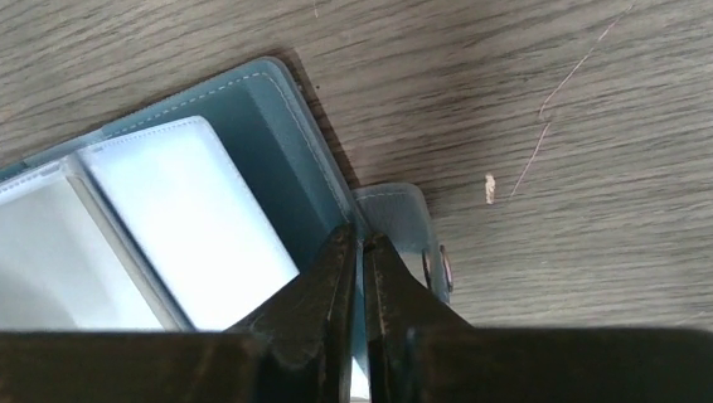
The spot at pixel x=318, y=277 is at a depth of 107 millimetres.
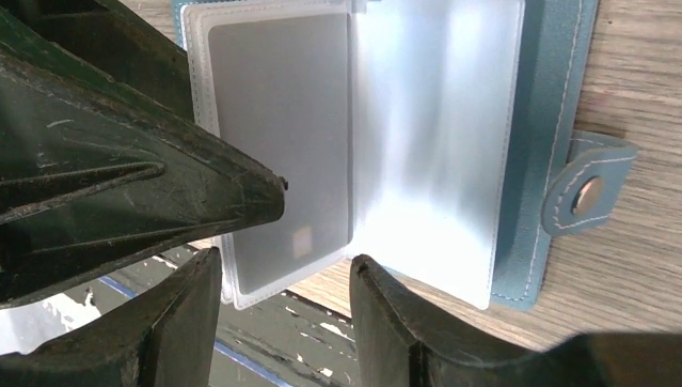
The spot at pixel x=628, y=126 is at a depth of 135 millimetres.
